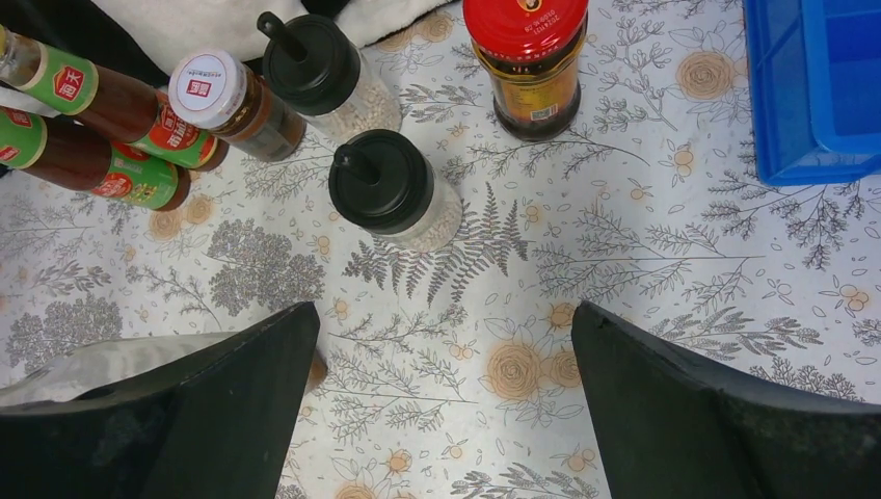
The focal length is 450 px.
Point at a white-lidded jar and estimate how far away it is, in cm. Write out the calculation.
Pixel: (224, 101)
Edge pixels: (217, 135), (257, 76)
Apparent span = sqrt((257 - 217)^2 + (135 - 76)^2) = 71 px
Physical span ≈ 5.6 cm
Depth = focal length * physical span / apparent span = 450 * 5.6 / 71 = 35.5 cm
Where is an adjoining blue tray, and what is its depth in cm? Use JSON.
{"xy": [811, 36], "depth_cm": 24.2}
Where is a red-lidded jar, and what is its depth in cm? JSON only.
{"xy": [527, 31], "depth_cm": 22.9}
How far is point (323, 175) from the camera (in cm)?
40.4
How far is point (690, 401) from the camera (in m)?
0.08
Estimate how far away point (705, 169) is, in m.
0.33
